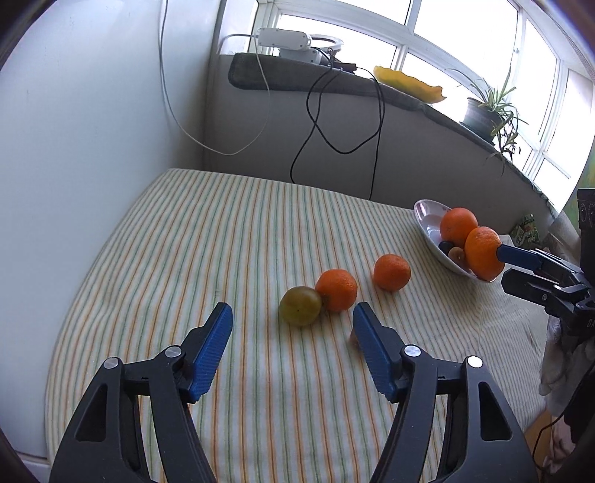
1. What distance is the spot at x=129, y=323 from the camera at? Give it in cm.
14.1cm
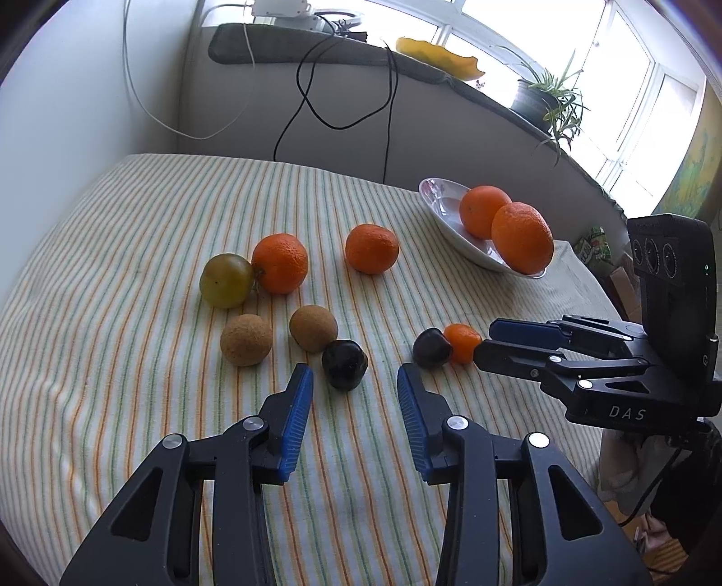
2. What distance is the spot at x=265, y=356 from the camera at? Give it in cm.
13.3cm
